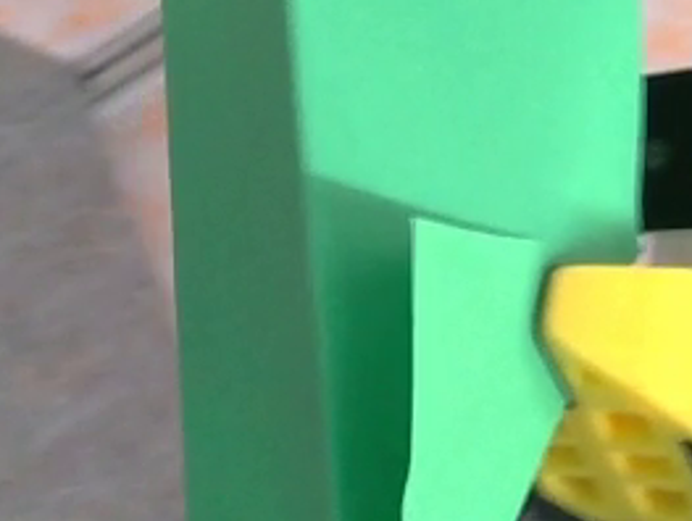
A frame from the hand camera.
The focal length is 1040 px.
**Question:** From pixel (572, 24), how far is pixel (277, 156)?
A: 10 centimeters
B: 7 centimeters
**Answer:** B: 7 centimeters

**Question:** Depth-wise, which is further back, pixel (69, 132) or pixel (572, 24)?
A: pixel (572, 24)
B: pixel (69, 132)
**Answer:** B: pixel (69, 132)

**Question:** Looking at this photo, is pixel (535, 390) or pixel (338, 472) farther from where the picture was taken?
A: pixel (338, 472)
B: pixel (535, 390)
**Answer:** B: pixel (535, 390)

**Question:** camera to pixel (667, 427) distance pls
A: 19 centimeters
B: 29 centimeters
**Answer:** A: 19 centimeters

